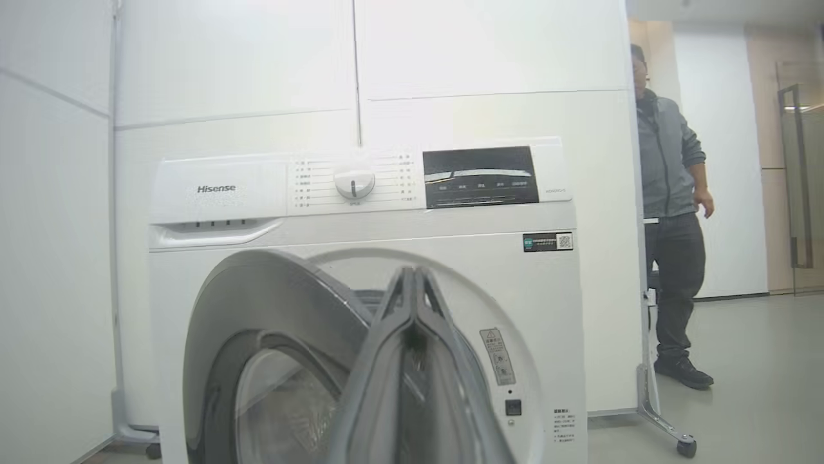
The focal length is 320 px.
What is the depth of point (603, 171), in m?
1.04
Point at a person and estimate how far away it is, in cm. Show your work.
Pixel: (669, 194)
Endpoints: (670, 99), (690, 387)
Span in the image = √((690 − 670)² + (387 − 99)²) = 289 px
Actual span ≈ 123.7 cm
Depth = focal length × actual span ÷ span in the image = 320 × 123.7 ÷ 289 = 137.0 cm
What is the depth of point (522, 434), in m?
0.41
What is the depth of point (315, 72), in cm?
97.9
